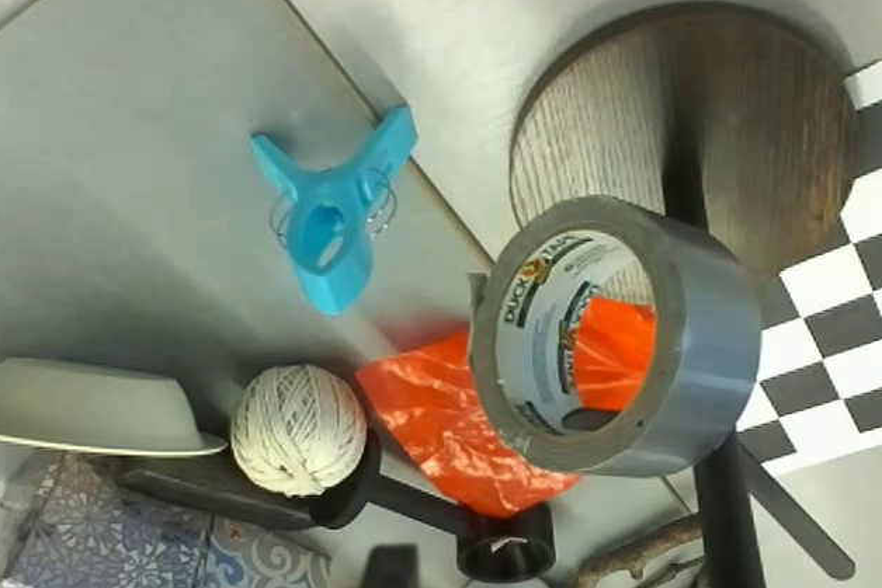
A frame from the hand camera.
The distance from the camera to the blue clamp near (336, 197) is 46.5 centimetres.
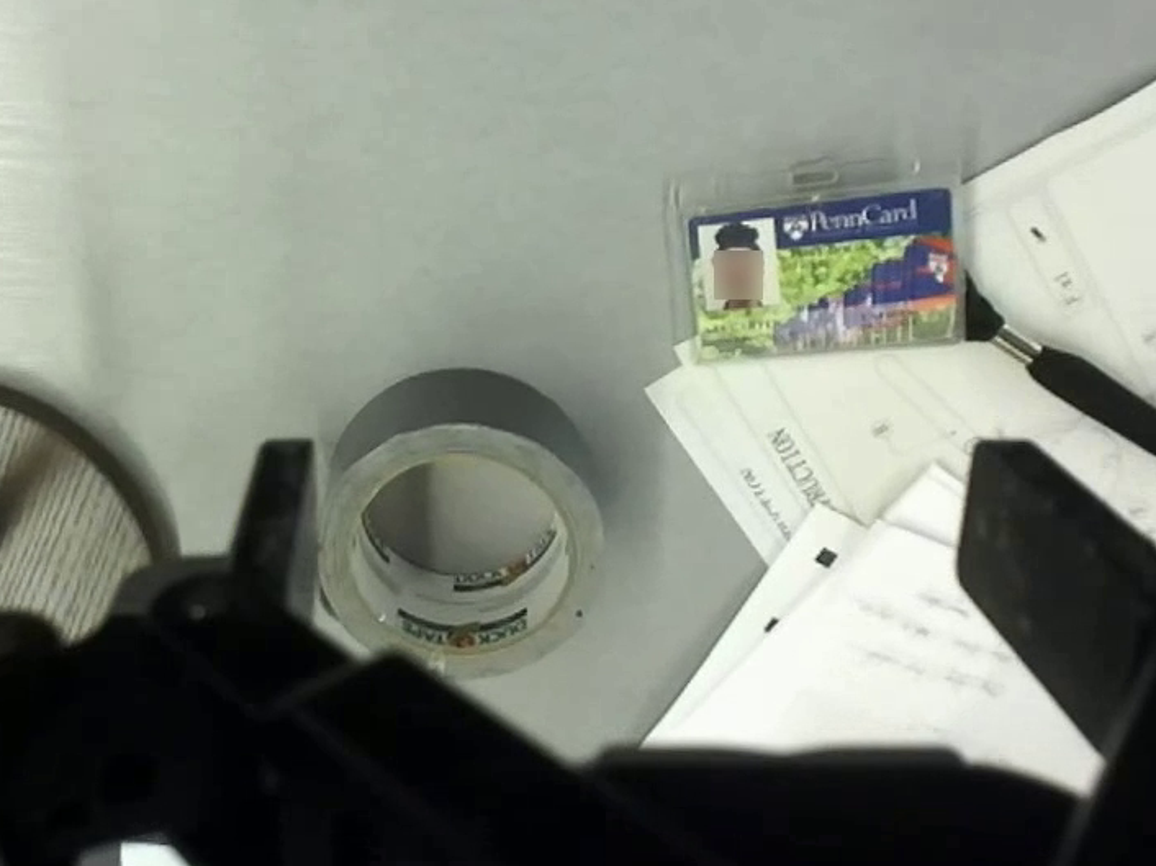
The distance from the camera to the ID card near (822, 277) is 42.3 centimetres.
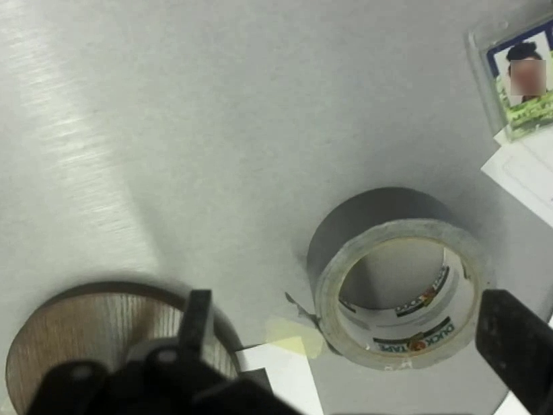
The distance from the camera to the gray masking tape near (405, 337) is 32.0 centimetres.
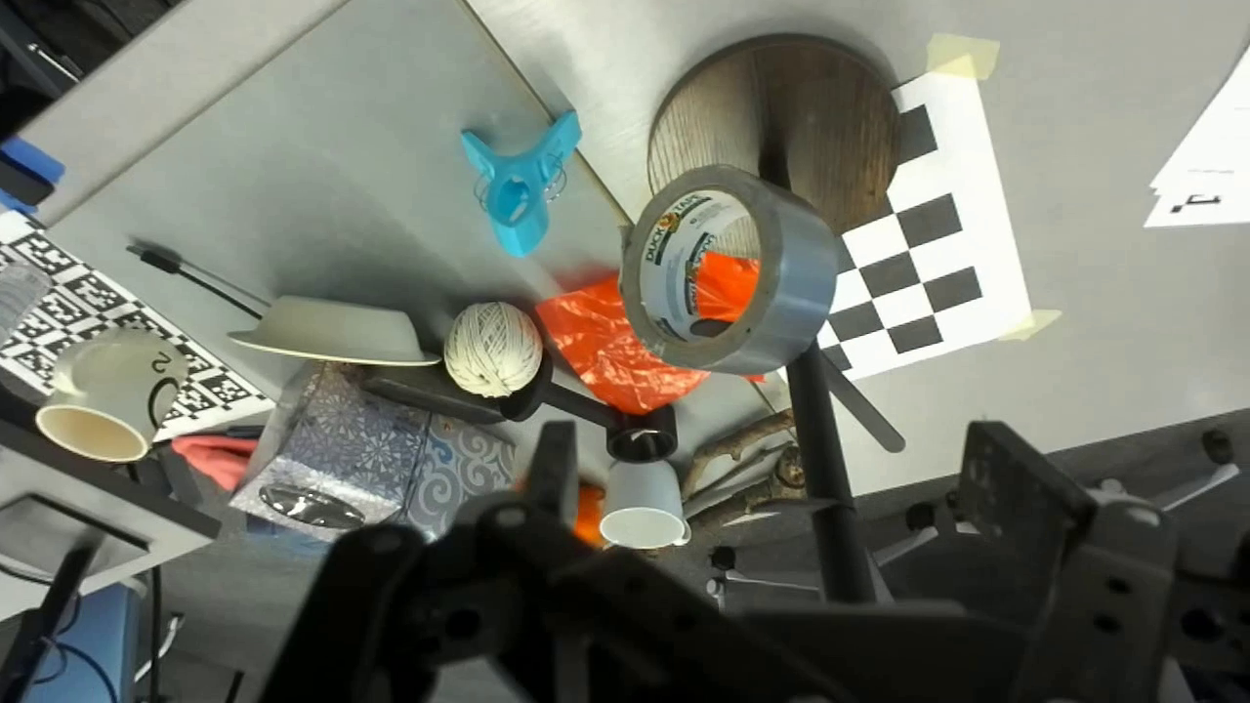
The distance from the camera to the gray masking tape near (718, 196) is 37.0 centimetres.
